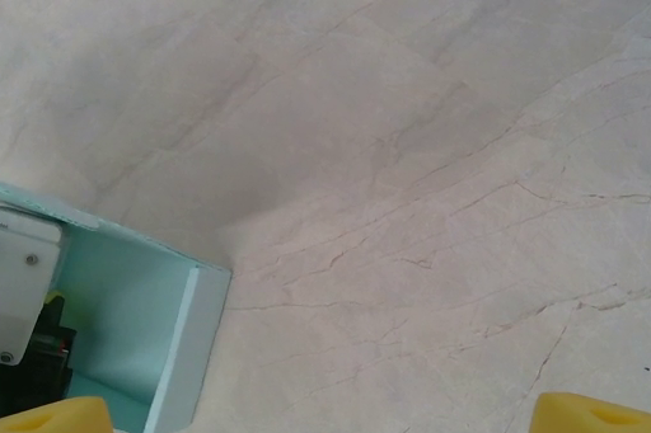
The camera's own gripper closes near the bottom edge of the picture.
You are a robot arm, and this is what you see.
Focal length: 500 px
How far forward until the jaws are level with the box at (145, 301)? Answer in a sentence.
In the gripper's forward direction, the gap from the tips to the box at (145, 301) measures 21.5 centimetres.
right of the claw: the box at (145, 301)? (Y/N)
N
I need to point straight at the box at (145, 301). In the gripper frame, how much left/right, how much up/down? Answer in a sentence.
Aligning the claw with the box at (145, 301) in the end effector's frame takes 11.5 centimetres left and 11.9 centimetres down.
